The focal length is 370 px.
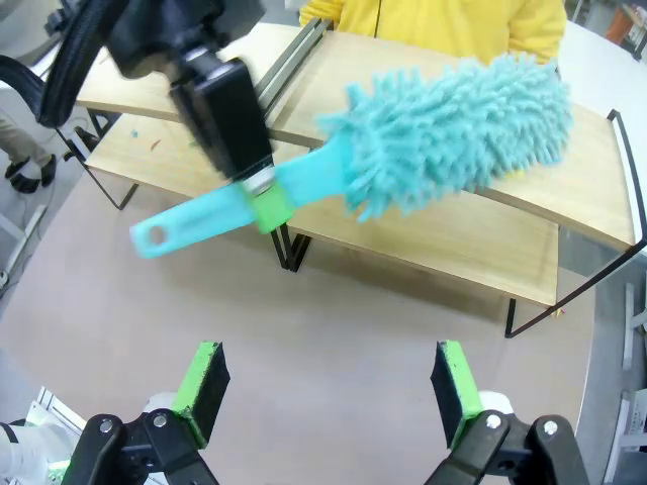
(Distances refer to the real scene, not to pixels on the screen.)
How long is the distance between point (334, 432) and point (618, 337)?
1.493 m

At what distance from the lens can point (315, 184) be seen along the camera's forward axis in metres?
0.239

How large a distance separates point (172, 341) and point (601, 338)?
1628mm

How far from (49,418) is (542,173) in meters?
1.043

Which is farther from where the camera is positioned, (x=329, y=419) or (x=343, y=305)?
(x=343, y=305)

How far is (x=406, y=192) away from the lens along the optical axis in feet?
0.845

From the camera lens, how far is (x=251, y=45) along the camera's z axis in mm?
401

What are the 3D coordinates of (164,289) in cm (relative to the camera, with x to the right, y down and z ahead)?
(-29.5, 7.4, 62.6)

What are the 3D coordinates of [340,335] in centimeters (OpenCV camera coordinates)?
(2.6, 14.1, 58.3)

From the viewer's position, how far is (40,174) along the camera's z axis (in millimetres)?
1850

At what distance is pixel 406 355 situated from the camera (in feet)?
1.851

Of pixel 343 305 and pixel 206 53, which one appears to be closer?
pixel 206 53

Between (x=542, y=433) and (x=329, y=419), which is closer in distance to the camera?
(x=542, y=433)

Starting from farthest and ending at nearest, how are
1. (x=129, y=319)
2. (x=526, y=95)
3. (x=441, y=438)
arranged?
(x=129, y=319), (x=441, y=438), (x=526, y=95)

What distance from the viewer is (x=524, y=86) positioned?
0.235m

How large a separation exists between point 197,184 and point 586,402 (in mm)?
1583

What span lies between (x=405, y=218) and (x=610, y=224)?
27.1 cm

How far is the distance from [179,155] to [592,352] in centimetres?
164.6

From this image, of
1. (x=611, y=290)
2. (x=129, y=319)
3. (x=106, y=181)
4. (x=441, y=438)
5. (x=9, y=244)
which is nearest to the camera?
(x=441, y=438)

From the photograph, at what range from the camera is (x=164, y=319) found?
1.971ft

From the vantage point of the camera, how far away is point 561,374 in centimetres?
52.7

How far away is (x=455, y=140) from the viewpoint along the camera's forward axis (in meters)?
0.243

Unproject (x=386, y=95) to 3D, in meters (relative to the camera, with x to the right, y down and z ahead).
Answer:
(0.045, -0.111, 0.244)
